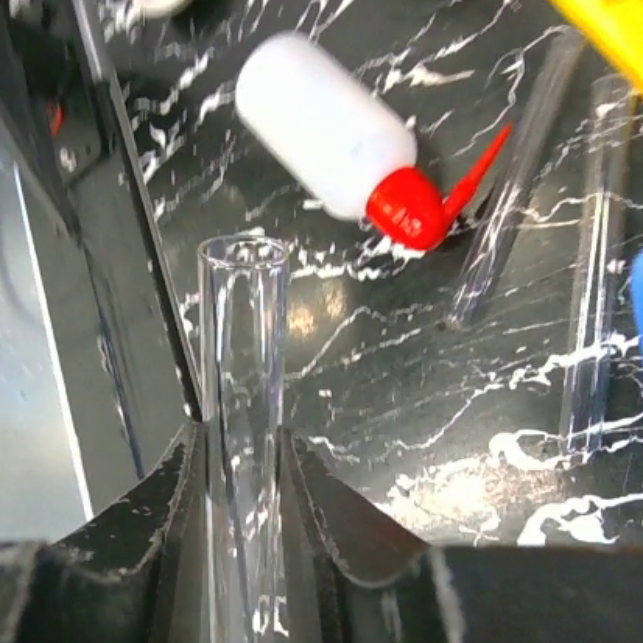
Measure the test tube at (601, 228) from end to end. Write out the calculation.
True size ≈ 18.0 cm
Edge pixels: (580, 453), (617, 75)
Size in pixels = √((617 − 580)² + (453 − 75)²) = 380 px
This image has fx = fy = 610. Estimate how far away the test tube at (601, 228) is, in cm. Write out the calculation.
Distance = focal length × true size / size in pixels = 610 × 18.0 / 380 = 28.9 cm
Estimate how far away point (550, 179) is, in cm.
30.2
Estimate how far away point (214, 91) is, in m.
0.430
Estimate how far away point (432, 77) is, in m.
0.339
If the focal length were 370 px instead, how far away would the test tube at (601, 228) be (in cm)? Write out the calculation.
Distance = focal length × true size / size in pixels = 370 × 18.0 / 380 = 17.5 cm
